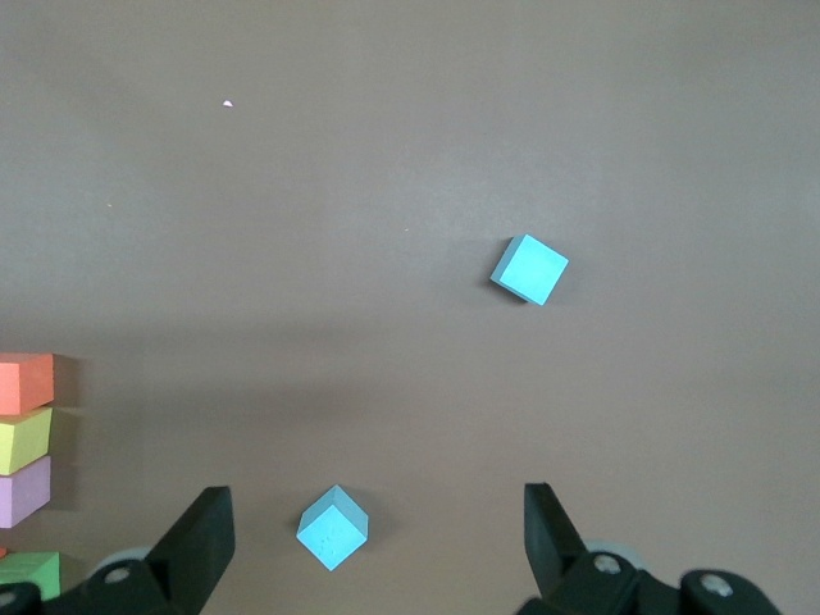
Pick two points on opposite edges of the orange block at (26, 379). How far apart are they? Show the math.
Real size ≈ 6.5 cm
Opposite edges: (26, 354), (26, 410)
Size in pixels = 410 - 354 = 56 px
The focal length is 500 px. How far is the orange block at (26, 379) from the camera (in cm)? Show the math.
Depth = focal length × real size / size in pixels = 500 × 6.5 / 56 = 58.0 cm
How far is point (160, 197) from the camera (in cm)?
59.0
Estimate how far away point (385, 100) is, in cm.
58.9
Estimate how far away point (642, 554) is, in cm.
66.4
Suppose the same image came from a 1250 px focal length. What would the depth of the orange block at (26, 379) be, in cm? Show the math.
Depth = focal length × real size / size in pixels = 1250 × 6.5 / 56 = 145.1 cm
